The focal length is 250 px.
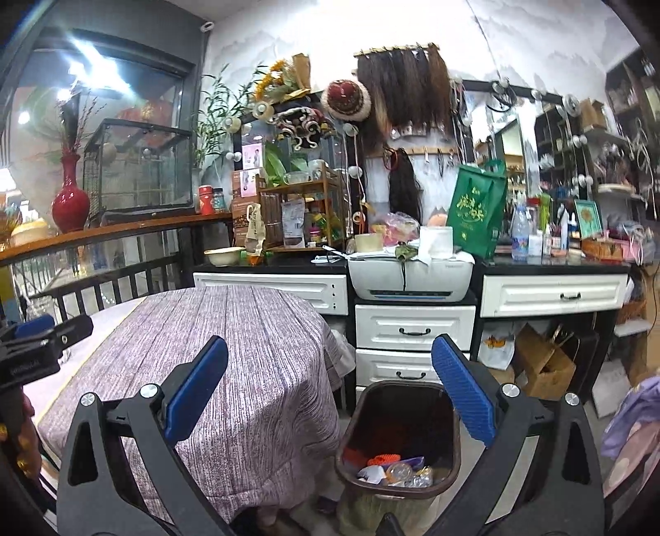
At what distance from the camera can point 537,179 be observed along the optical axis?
35.71 inches

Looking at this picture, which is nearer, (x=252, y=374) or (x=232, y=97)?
(x=252, y=374)

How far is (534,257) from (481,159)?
51.1cm

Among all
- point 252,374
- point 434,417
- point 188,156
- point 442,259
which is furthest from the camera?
point 188,156

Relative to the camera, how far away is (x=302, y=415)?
0.33 metres

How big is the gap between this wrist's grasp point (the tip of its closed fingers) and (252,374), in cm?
26.5

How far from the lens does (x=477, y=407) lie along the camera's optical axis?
0.07m

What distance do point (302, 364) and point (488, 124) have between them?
1269 mm

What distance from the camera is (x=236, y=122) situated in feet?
4.17

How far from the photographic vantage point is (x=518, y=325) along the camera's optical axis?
99.1cm

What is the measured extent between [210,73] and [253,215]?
4.322ft

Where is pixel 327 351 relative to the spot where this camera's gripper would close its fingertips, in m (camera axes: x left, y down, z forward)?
(0.009, 0.115, 0.308)

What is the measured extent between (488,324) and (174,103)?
2.59 metres

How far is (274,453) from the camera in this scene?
0.26 m

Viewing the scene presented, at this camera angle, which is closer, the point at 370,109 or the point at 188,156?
the point at 370,109

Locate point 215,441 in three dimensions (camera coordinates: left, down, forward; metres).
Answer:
(0.125, 0.187, 0.204)

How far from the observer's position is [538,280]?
2.147 feet

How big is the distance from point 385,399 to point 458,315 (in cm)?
41.2

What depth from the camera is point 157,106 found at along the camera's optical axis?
1.42 meters

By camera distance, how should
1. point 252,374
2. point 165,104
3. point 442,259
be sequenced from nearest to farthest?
1. point 252,374
2. point 442,259
3. point 165,104

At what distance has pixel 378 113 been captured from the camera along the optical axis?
3.383 feet

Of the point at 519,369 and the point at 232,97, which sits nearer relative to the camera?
the point at 519,369

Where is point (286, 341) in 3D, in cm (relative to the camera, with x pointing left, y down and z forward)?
(8.1, 13.3, 43.7)

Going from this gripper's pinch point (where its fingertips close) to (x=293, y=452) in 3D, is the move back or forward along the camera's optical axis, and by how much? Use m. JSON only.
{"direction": "forward", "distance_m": 0.173}

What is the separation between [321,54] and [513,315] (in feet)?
5.23

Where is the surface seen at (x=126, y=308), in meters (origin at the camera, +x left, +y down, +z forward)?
(0.672, 0.135, 0.621)

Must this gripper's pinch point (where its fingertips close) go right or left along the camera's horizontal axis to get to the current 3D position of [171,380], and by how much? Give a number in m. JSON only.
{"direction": "left", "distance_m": 0.059}
